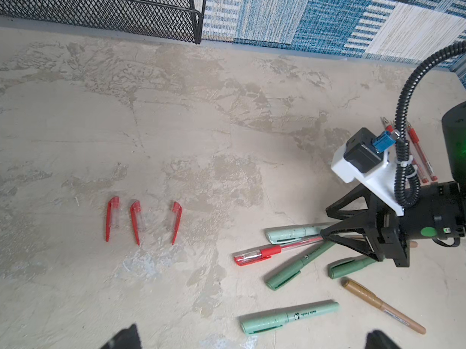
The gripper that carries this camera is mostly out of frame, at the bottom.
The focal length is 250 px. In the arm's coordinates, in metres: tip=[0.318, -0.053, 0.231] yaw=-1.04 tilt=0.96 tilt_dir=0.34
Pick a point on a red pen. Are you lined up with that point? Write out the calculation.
Red pen: pixel (256, 254)
Where the gripper would land if lowered vertically: (196, 341)
Gap right in the picture: about 0.069 m
Gap up in the picture: about 0.095 m
Picture right, in the arm's axes = (cos(yaw), sin(yaw)) = (cos(-1.04), sin(-1.04)) = (0.506, -0.862)
Picture up, in the arm's axes = (-sin(yaw), cos(yaw)) = (0.862, 0.506)
Move = gap right * picture right + gap up * picture up = 0.069 * (0.506, -0.862) + 0.095 * (0.862, 0.506) = (0.117, -0.011) m
New position = tip + move = (0.318, -0.053) + (0.117, -0.011) = (0.435, -0.064) m
Distance to move = sqrt(0.117^2 + (-0.011)^2) = 0.118 m
Lined up (within 0.02 m)? 0.118 >= 0.02, so no
